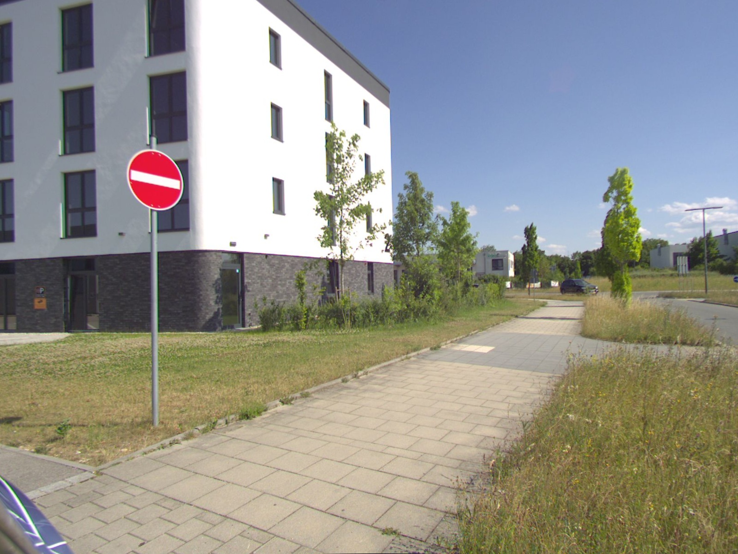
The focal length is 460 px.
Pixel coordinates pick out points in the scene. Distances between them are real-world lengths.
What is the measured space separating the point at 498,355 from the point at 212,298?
11.1 metres

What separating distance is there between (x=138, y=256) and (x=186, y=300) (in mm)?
2643

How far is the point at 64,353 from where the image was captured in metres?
11.2

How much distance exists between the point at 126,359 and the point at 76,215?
38.9ft

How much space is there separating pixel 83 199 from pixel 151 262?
4.20 m

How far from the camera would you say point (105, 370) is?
8.52 meters

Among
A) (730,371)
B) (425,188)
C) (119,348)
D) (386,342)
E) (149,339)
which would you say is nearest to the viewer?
(730,371)

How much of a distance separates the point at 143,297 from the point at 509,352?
1363 centimetres

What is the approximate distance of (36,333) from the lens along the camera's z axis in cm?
1872

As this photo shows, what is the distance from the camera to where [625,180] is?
1823 cm

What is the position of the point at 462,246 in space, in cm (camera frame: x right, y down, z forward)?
(572, -178, 2776)

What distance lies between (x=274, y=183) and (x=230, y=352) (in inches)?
465

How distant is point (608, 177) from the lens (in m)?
18.7

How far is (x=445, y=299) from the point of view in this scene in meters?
19.2

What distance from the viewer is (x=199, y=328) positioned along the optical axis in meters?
16.5

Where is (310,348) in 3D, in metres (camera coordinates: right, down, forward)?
(-1.28, 1.51, 10.13)

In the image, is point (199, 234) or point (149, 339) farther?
point (199, 234)

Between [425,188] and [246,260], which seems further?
[425,188]

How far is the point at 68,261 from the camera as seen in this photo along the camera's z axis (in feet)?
60.7

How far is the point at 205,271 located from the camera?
54.7 ft

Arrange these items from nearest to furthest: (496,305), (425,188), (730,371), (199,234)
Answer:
(730,371) < (199,234) < (425,188) < (496,305)

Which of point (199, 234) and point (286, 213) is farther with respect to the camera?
point (286, 213)

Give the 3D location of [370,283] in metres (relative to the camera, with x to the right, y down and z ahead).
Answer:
(0.09, 0.37, 28.31)
